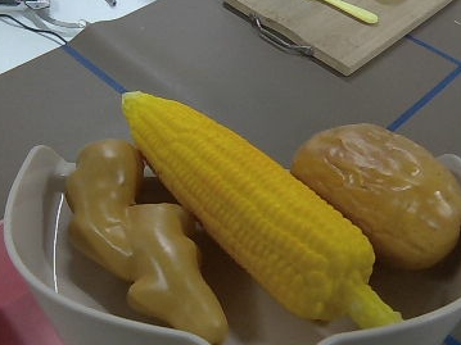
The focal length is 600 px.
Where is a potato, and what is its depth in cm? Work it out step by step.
Pixel: (380, 178)
Edge pixels: (330, 129), (447, 253)
Size in pixels = sqrt((447 - 330)^2 + (253 - 129)^2) = 170 px
Actual size: about 7.1 cm
Distance = focal length * actual size / size in pixels = 600 * 7.1 / 170 = 25.1 cm
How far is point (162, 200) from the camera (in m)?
0.278
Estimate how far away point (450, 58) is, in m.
0.862
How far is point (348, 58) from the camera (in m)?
0.814
